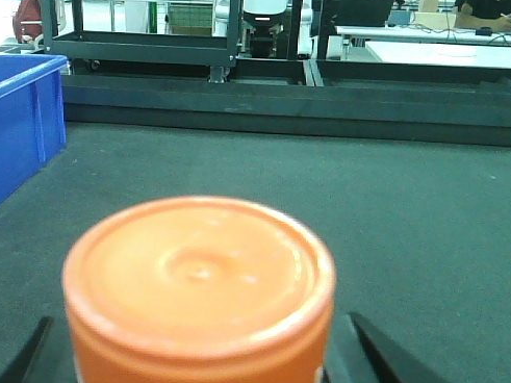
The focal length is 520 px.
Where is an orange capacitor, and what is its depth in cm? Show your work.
Pixel: (199, 296)
Opposite edges: (72, 336), (326, 336)
Apparent size = 326 - 72 = 254 px
Actual size ≈ 4.1 cm
Depth = focal length · actual size / apparent size = 520 · 4.1 / 254 = 8.4 cm
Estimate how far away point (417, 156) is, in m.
1.002
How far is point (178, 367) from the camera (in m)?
0.074
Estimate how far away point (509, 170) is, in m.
0.945
